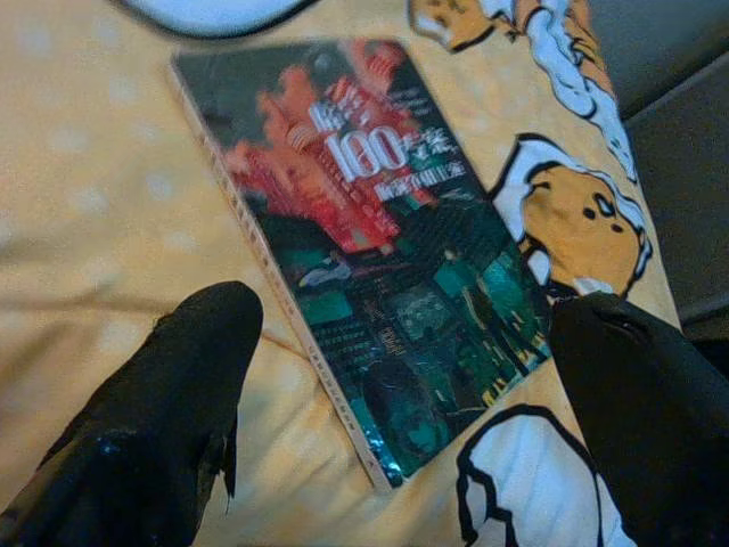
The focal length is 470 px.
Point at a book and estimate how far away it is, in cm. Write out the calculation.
Pixel: (388, 255)
Opposite edges: (281, 46), (474, 419)
Size in the image = √((474 − 281)² + (419 − 46)²) = 420 px
Actual size ≈ 20.2 cm
Distance from the camera = focal length × actual size / size in the image = 470 × 20.2 / 420 = 22.6 cm
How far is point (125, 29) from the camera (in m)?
0.19
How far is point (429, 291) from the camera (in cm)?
22.3
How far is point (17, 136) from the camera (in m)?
0.15
